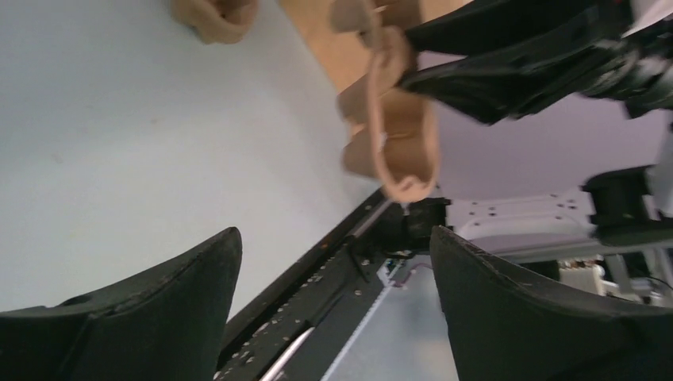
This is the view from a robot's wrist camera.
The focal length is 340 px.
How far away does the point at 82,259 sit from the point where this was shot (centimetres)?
31.7 cm
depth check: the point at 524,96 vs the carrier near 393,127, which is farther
The carrier near 393,127
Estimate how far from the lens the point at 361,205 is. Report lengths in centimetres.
65.1 cm
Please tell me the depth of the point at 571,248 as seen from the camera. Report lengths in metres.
0.732 m
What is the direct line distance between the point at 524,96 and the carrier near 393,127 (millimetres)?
97 mm
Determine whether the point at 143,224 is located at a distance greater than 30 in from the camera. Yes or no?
No
